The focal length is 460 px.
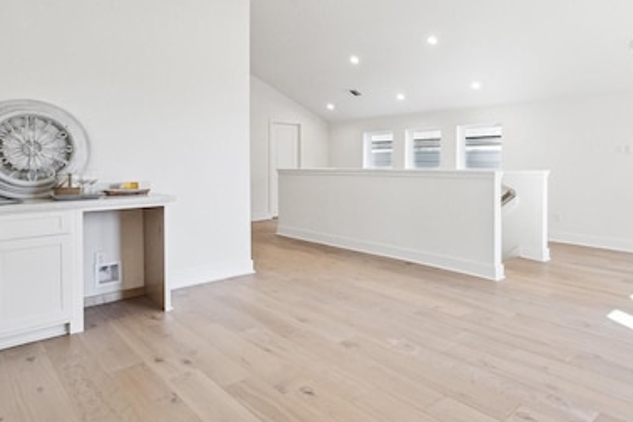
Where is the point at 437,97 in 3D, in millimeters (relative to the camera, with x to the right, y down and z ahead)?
(1999, -1849, 7093)

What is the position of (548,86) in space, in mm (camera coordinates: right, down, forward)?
(3142, -1680, 5639)

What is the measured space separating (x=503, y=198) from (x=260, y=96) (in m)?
5.55

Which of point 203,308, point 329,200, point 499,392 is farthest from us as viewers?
point 329,200

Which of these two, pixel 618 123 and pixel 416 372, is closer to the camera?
pixel 416 372

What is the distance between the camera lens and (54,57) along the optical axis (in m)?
3.61

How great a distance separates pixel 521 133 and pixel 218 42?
4.49 meters

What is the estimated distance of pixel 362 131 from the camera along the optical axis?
9124mm

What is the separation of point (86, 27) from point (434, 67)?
14.1 ft

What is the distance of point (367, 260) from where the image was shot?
201 inches

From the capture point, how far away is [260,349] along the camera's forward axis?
9.44 ft

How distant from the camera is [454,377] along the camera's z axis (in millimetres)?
2352

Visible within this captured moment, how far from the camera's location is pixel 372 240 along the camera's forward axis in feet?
17.7

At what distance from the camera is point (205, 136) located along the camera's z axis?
431cm

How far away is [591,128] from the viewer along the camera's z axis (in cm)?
549

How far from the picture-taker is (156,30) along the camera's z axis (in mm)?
3989

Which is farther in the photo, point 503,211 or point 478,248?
point 503,211

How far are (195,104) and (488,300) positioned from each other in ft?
9.92

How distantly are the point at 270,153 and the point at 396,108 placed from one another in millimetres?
2642

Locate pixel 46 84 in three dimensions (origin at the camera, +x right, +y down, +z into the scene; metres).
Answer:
(-1.94, -0.95, 3.61)

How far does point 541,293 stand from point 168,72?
369cm

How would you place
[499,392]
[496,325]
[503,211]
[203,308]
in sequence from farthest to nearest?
[503,211], [203,308], [496,325], [499,392]

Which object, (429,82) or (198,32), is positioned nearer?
(198,32)
